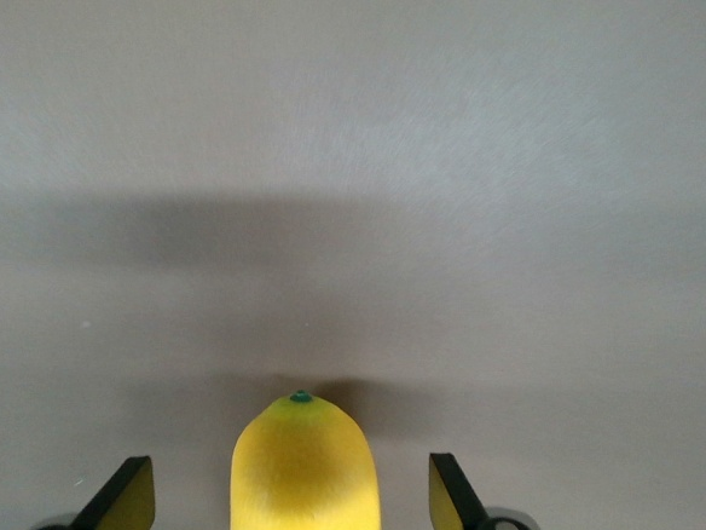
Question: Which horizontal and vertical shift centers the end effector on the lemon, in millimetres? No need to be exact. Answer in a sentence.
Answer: To point right at the lemon, I need to shift 5 mm right and 2 mm down.

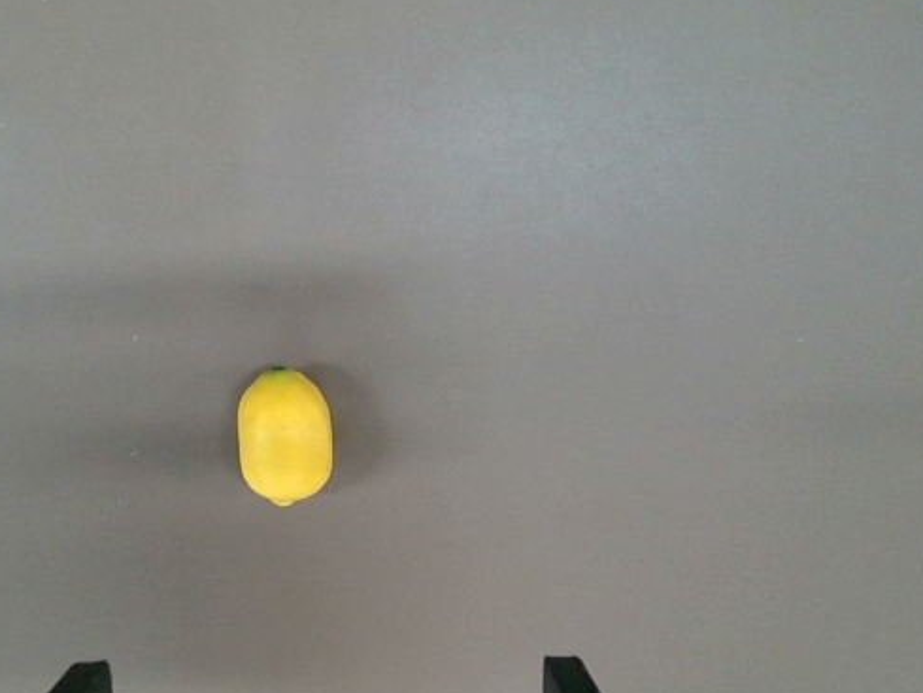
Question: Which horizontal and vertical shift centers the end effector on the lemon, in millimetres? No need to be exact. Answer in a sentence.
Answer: To point right at the lemon, I need to shift 42 mm left and 6 mm up.

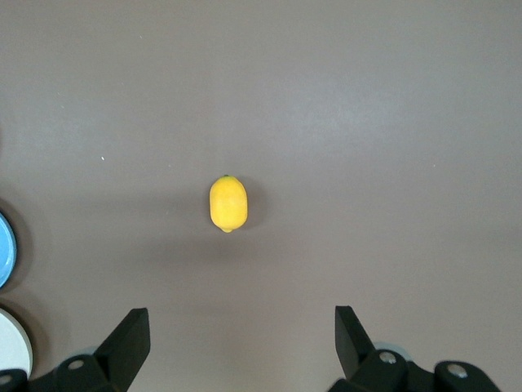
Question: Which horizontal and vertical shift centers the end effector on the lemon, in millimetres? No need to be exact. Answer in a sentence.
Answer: To point right at the lemon, I need to shift 37 mm left and 9 mm up.

